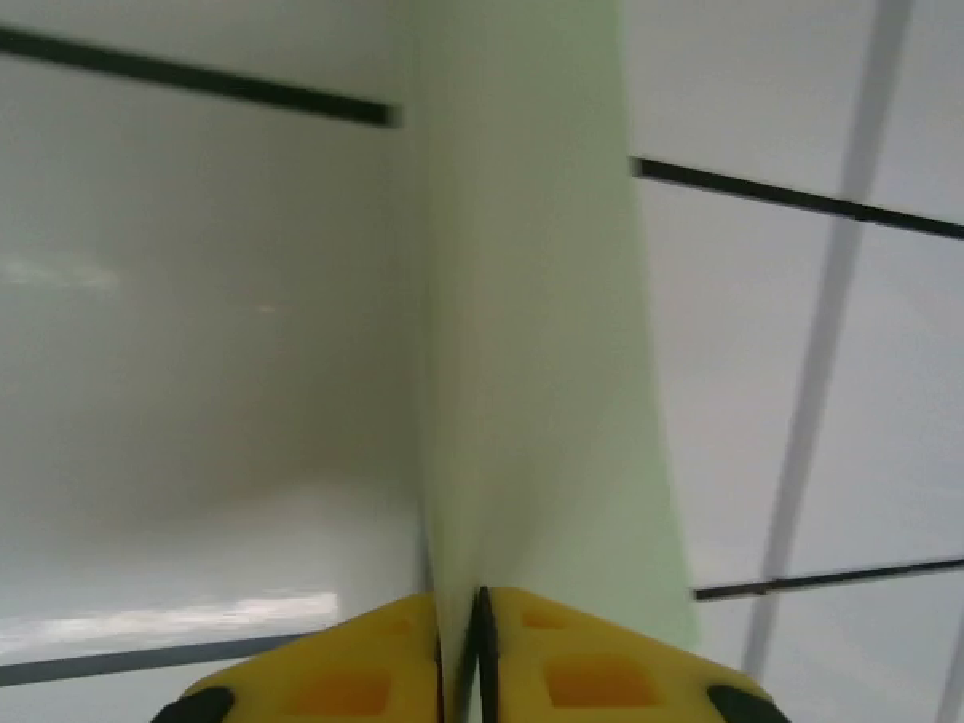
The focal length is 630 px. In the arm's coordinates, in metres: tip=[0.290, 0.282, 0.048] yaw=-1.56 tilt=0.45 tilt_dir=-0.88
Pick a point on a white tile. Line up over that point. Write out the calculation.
White tile: at (734, 262)
Going straight down, the gripper lands at: (400, 529)
Offset right in the image ≈ 0.082 m
Offset up in the image ≈ 0.052 m
Image right, in the arm's axes = (cos(yaw), sin(yaw)) = (cos(-1.56), sin(-1.56)) = (0.011, -1.000)
Image up, in the arm's axes = (-sin(yaw), cos(yaw)) = (1.000, 0.011)
Move = offset right × image right + offset up × image up = 0.082 × (0.011, -1.000) + 0.052 × (1.000, 0.011) = (0.053, -0.081) m
Goal = tip + move = (0.290, 0.282) + (0.053, -0.081) = (0.343, 0.201) m
Length of the move = √(0.053² + (-0.081)²) = 0.097 m
Lined up before moving (within 0.02 m)? 0.097 ≥ 0.02, so no
